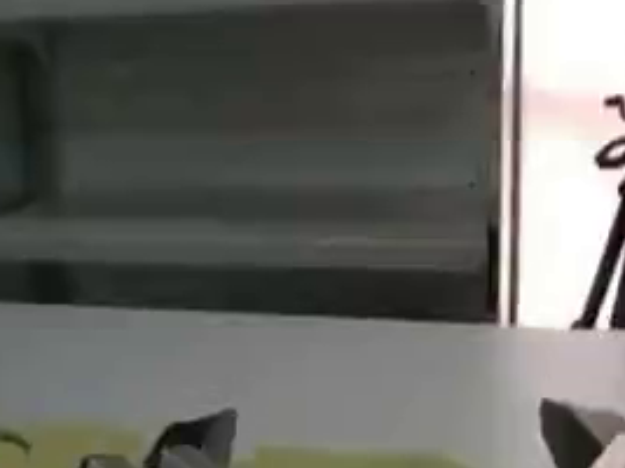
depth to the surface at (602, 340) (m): 0.53
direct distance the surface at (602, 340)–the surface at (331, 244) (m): 0.60
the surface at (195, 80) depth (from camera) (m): 1.49
